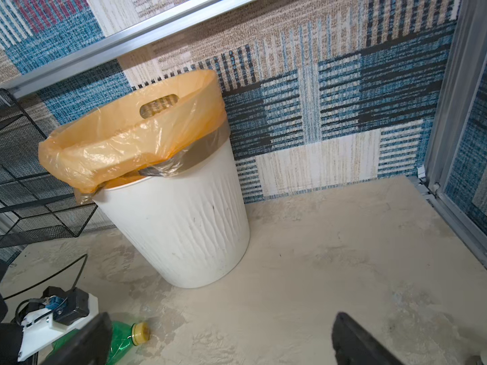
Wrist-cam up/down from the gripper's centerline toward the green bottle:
Down
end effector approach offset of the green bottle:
7 in
